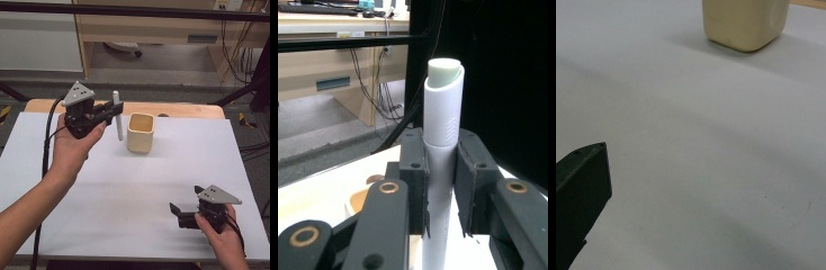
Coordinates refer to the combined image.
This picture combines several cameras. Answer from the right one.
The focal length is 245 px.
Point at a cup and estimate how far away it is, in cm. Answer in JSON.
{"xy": [746, 22], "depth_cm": 25.1}
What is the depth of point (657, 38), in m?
0.33
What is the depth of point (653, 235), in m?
0.14
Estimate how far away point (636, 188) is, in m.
0.17
